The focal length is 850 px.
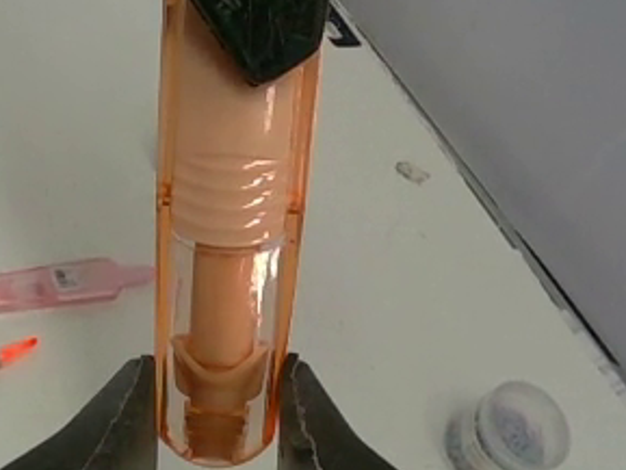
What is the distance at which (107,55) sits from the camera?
2.136 ft

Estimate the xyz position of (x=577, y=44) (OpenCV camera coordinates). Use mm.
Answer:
(206, -148, 689)

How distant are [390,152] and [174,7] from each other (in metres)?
0.60

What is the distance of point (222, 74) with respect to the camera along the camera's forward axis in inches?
5.13

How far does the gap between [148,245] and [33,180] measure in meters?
0.09

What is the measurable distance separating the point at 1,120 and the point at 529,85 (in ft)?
1.40

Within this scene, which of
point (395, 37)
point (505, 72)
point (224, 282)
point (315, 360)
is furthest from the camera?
point (395, 37)

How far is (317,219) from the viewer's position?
0.63 m

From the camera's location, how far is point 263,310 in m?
0.14

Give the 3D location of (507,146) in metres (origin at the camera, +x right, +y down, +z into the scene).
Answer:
(0.168, -0.076, 0.754)

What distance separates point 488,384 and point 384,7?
40.7 centimetres

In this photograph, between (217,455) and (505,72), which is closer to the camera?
(217,455)

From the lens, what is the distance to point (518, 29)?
0.73 metres

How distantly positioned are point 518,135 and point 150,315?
0.38 meters

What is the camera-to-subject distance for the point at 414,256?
2.137 feet

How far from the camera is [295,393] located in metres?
0.12

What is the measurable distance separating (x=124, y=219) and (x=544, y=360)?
0.33 meters

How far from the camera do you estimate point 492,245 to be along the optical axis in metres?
0.70

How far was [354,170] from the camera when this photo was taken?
27.04 inches

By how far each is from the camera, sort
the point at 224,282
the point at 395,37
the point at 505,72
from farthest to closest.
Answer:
the point at 395,37, the point at 505,72, the point at 224,282

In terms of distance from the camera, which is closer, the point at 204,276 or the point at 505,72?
the point at 204,276

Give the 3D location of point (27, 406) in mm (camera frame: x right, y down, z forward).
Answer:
(-153, 92, 441)

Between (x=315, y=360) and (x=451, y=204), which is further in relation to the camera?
(x=451, y=204)
